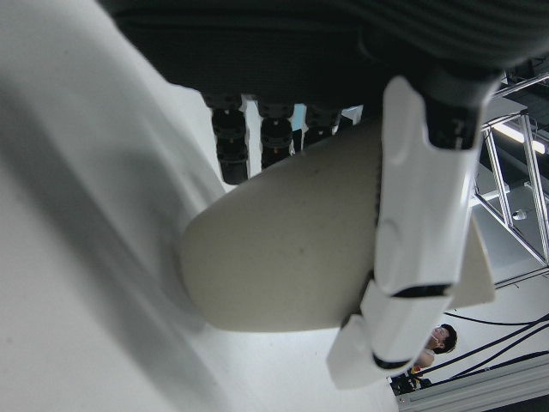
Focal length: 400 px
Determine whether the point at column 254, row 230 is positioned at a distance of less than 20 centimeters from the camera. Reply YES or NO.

YES

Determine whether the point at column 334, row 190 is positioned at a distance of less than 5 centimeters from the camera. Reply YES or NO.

NO

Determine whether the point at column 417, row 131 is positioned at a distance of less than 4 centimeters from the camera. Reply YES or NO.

NO

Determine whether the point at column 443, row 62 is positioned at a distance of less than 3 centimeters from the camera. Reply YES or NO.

NO

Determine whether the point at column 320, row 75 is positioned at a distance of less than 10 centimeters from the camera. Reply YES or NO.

YES

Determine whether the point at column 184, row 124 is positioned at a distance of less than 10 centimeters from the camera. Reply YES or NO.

NO

